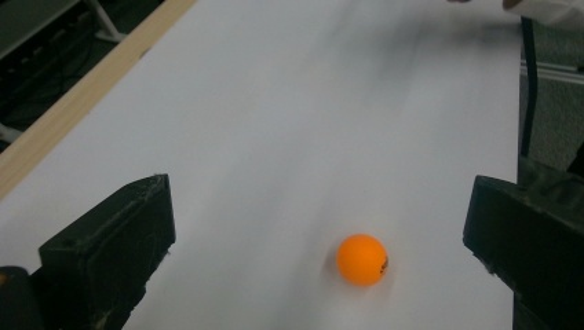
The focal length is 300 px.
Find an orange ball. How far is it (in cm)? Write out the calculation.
Position in the image: (361, 256)
Edge pixels: (336, 259), (387, 259)
Size in the image = 387 - 336 = 51 px
Actual size: about 3.9 cm
Depth = focal length * actual size / size in the image = 300 * 3.9 / 51 = 22.9 cm
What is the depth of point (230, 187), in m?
0.316
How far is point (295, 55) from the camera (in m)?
0.423
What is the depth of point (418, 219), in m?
0.275
